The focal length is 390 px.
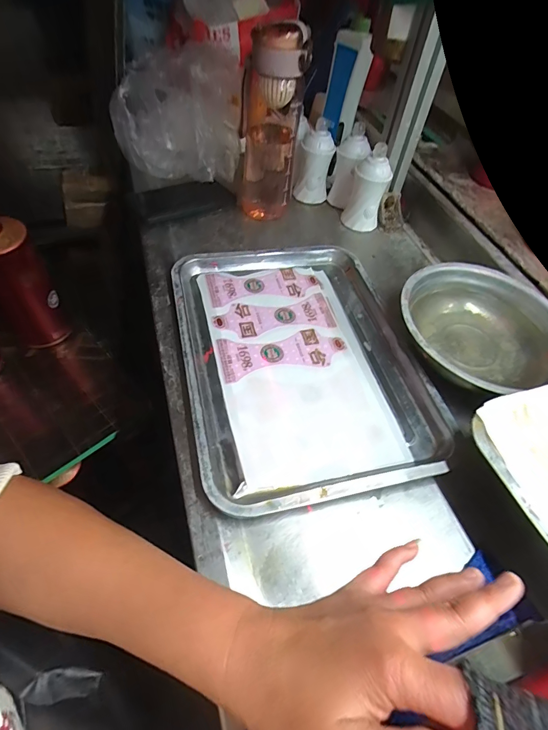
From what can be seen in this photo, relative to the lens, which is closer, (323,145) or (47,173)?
(323,145)

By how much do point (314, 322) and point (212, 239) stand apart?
214 mm

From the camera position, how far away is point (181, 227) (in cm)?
56.7

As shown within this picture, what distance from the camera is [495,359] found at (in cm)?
46.9

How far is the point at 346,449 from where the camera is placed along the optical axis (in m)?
0.382

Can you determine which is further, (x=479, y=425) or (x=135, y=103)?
(x=135, y=103)

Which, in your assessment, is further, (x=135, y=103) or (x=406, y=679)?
(x=135, y=103)

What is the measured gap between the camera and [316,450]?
0.378 m

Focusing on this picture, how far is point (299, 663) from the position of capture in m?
0.194

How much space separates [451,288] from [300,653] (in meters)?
0.439

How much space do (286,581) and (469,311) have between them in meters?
0.406

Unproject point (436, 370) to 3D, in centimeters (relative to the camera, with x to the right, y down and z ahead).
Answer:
(17.9, 0.6, 42.5)

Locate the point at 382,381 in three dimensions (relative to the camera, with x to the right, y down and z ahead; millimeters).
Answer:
(123, 19, 438)

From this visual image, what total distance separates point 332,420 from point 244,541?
5.84 inches

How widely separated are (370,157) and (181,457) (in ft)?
1.625

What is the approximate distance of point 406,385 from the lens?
1.422ft

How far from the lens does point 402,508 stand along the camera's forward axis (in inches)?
13.97

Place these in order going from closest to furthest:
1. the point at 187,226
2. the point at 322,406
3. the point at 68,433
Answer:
the point at 322,406
the point at 68,433
the point at 187,226

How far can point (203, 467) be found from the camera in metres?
0.336

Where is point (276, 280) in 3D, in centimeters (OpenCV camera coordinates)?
(0.3, -11.4, 52.0)

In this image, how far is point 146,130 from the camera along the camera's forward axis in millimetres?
629

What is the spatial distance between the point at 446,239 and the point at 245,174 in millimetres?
350

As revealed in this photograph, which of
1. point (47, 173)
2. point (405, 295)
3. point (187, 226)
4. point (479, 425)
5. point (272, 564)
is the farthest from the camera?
point (47, 173)
